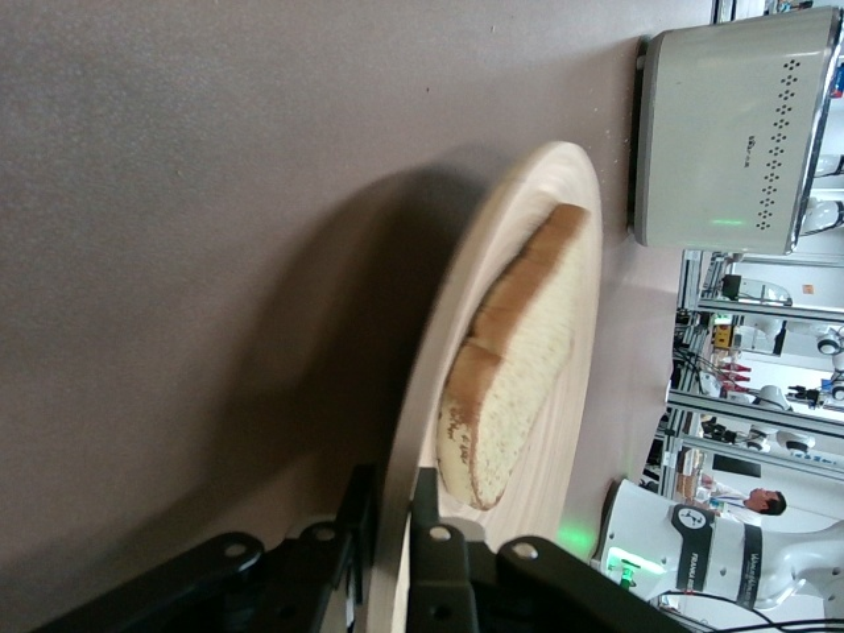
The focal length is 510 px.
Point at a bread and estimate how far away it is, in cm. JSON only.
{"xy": [521, 358], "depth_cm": 21.5}
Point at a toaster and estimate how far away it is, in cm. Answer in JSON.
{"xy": [725, 132], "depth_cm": 53.7}
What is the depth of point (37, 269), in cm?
11.1
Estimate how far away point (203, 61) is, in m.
0.14
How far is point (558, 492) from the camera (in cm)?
35.6
